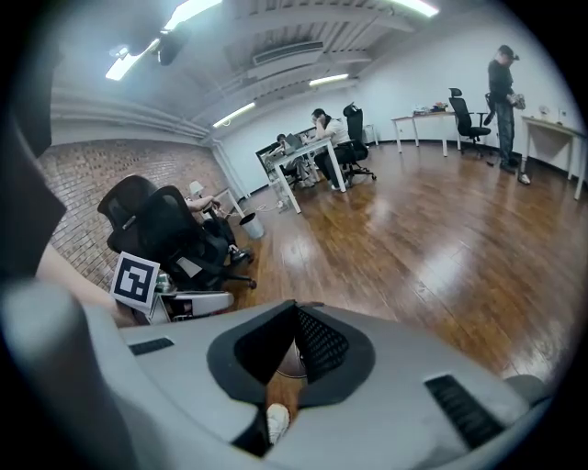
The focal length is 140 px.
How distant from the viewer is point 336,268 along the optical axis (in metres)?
0.870

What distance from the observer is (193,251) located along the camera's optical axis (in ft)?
2.423

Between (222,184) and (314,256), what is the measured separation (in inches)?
164.45

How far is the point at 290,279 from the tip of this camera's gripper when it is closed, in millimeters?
902

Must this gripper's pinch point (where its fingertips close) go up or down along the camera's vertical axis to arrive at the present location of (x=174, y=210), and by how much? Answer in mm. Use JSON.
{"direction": "up", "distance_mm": 163}

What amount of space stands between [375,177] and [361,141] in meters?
0.522

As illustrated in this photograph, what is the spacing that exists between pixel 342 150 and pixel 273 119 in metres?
3.873

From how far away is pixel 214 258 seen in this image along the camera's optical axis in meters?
0.843

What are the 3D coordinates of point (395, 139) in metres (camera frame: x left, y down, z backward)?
(-3.109, -2.901, -3.223)

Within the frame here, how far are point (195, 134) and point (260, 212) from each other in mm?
3025

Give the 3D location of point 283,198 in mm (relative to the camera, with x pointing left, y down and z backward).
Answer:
(218, -687, -2711)

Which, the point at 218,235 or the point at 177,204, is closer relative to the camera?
the point at 177,204

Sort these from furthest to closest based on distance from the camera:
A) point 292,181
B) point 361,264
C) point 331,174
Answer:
point 292,181 → point 331,174 → point 361,264

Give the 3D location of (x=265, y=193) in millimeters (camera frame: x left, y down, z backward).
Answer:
(846, -1192, -4004)

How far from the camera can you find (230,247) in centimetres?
115.6

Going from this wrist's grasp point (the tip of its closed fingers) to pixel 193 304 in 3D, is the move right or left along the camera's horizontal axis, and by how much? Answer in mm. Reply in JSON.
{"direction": "left", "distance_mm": 150}

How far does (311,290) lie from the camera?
0.817 m

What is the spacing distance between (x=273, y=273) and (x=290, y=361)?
0.658m

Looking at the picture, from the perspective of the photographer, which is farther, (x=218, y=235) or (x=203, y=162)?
(x=203, y=162)

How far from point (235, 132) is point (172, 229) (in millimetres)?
4956

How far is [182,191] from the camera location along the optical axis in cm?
212.5

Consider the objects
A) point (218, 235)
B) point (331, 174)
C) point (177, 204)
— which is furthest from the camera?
point (331, 174)

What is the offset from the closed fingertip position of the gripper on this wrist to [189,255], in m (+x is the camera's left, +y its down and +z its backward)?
(0.603, 0.078, -0.587)

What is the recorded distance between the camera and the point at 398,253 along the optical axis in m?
0.734

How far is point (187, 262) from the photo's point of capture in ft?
2.279

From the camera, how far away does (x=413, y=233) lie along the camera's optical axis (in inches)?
30.70

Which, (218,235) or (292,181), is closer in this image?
(218,235)
